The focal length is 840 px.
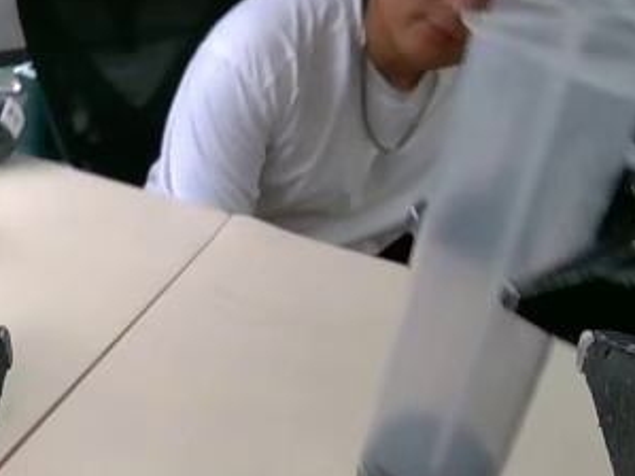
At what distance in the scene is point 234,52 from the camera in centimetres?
95.2

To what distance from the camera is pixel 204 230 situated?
0.705m

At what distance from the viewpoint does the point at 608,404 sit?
9.8cm

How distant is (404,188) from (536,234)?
90.3 centimetres

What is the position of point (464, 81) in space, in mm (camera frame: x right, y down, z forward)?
(33, -35, 197)

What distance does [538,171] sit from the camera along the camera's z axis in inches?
7.27

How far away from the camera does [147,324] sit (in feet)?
1.744

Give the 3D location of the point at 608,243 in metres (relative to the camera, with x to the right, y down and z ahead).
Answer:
(0.064, 0.002, 0.196)

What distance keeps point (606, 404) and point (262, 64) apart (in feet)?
2.888

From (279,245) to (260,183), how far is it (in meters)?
0.309

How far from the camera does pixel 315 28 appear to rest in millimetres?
965

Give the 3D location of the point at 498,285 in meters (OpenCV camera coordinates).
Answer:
(0.040, 0.011, 0.195)

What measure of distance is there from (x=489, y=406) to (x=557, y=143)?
70 mm

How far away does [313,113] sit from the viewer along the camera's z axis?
3.227ft

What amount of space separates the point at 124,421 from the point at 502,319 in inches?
11.25

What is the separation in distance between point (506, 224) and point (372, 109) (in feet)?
2.732

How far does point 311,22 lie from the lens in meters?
0.965

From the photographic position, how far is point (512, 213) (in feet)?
0.620
